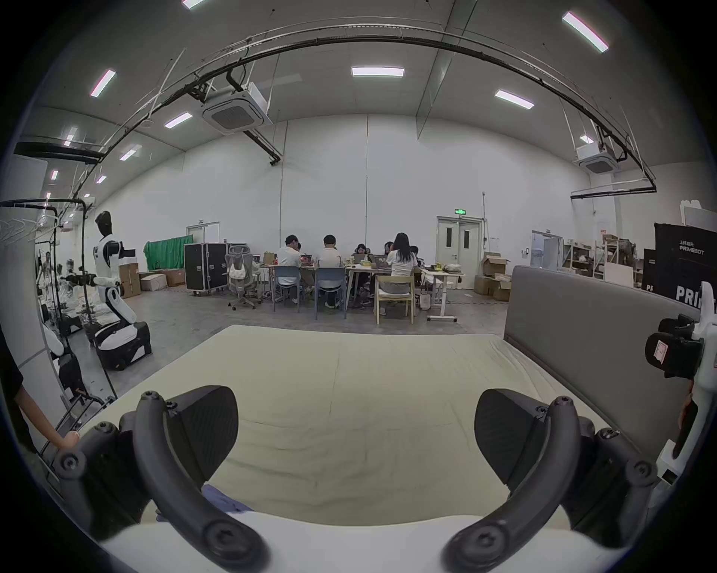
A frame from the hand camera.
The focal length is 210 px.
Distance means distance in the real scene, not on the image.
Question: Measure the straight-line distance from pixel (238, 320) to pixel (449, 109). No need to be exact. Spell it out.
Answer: Seven hundred sixty-three centimetres.

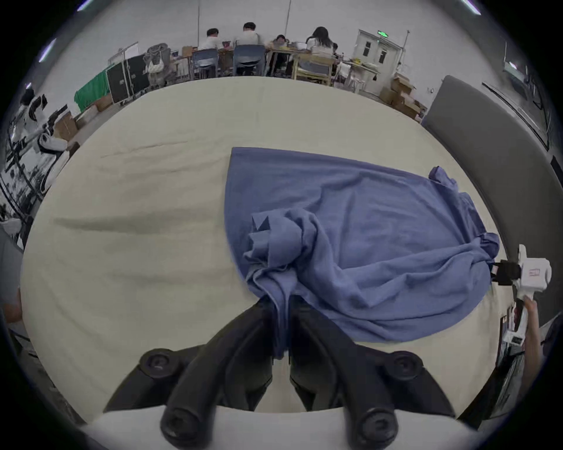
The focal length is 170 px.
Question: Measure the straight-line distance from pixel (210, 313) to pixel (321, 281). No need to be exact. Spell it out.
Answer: Eleven centimetres.

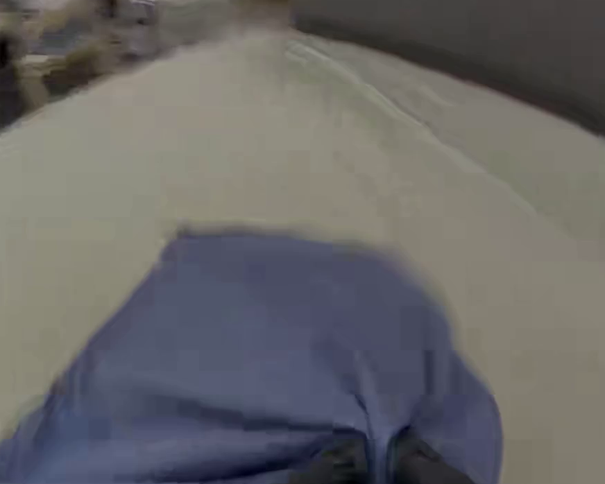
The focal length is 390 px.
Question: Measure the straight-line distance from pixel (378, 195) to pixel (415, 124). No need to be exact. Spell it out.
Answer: Eighteen centimetres.

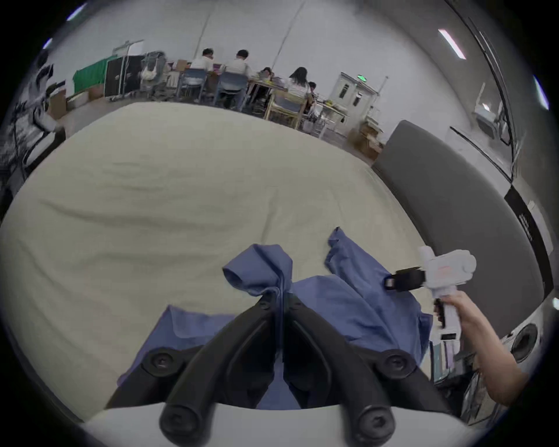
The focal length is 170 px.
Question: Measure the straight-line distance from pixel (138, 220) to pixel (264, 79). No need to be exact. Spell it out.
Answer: Four hundred six centimetres.

